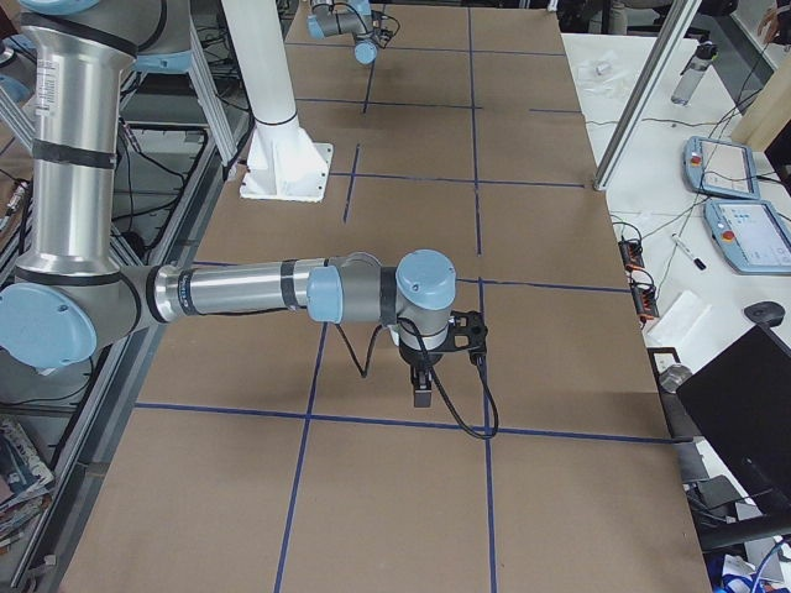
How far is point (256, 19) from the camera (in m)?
1.050
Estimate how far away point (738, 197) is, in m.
1.544
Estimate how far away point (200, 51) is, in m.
1.186
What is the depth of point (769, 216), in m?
1.482
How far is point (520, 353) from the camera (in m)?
1.115
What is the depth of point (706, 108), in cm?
186.8
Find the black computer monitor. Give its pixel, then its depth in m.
(744, 395), 0.815 m
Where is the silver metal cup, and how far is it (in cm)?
(671, 377), 108.4 cm
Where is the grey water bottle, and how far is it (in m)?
(689, 82), 1.802 m
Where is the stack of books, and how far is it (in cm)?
(26, 481), 151.9 cm
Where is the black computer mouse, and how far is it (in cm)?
(766, 311), 127.2 cm
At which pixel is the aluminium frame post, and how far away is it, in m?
(676, 22), 1.021 m
